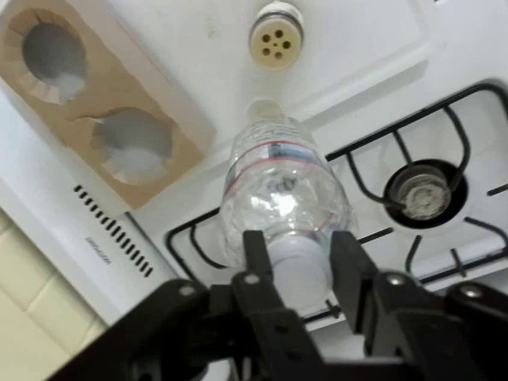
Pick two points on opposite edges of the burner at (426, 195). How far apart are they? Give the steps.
True size ≈ 8.9 cm
Edge pixels: (424, 160), (428, 227)
Size in the image = √((428 - 424)² + (227 - 160)²) = 67 px
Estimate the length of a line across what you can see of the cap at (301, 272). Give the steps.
True size ≈ 2.9 cm
Edge pixels: (293, 235), (309, 308)
Size in the image = √((309 - 293)² + (308 - 235)²) = 75 px
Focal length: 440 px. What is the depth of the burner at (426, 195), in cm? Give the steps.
Depth = focal length × true size / size in the image = 440 × 8.9 / 67 = 58.4 cm
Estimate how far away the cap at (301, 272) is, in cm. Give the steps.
Depth = focal length × true size / size in the image = 440 × 2.9 / 75 = 17.0 cm
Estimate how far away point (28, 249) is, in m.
0.554
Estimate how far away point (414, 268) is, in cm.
61.0
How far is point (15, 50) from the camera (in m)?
0.410
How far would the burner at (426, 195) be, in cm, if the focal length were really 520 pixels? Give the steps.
Depth = focal length × true size / size in the image = 520 × 8.9 / 67 = 69.1 cm
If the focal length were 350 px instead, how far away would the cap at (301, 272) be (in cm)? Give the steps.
Depth = focal length × true size / size in the image = 350 × 2.9 / 75 = 13.5 cm
